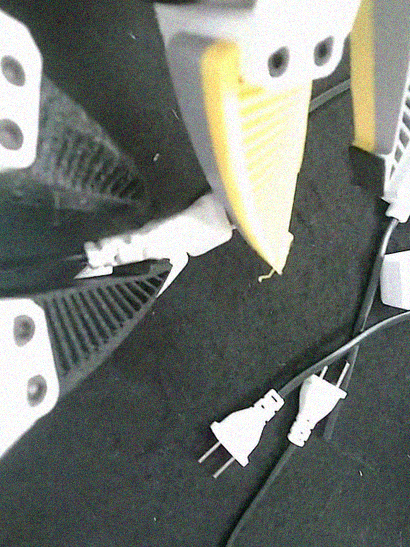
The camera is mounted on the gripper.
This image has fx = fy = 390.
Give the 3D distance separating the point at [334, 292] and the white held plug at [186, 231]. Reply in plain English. The direct distance between the point at [334, 292] and the white held plug at [186, 231] works out to 0.13 meters.
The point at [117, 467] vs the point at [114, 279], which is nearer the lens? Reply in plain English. Comparing the point at [117, 467] and the point at [114, 279], the smaller distance from the camera belongs to the point at [114, 279].
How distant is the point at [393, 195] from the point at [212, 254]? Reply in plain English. From the point at [212, 254] to the point at [393, 195] it is 0.10 meters.
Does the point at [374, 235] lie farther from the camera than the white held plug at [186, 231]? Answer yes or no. Yes.
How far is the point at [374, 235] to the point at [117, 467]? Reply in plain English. The actual distance between the point at [374, 235] and the point at [117, 467] is close to 0.18 meters.
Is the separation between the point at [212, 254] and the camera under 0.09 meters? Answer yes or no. No.
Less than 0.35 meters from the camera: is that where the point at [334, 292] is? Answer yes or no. Yes.
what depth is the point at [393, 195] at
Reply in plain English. In camera coordinates, the point at [393, 195] has a depth of 0.21 meters.
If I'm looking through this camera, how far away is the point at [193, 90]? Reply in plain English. The z-distance from the camera to the point at [193, 90] is 0.08 meters.
